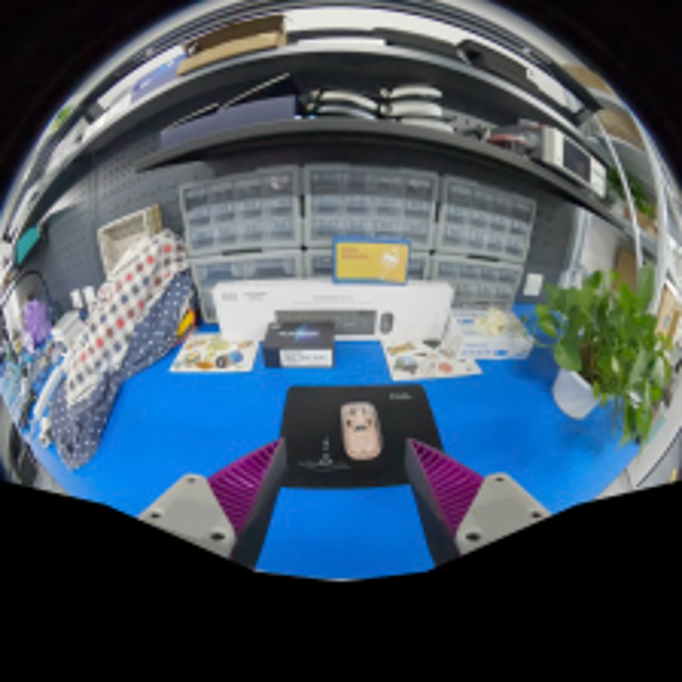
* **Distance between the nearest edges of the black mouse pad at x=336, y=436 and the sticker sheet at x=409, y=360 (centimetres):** 3 centimetres
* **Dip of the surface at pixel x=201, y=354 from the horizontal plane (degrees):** 2 deg
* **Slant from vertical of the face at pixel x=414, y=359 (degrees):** 89 deg
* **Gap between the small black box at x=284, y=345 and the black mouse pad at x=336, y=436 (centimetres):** 6 centimetres
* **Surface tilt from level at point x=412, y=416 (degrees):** 1 deg
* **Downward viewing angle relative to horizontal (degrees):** 36 deg
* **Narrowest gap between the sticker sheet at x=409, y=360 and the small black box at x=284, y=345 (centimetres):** 12 centimetres
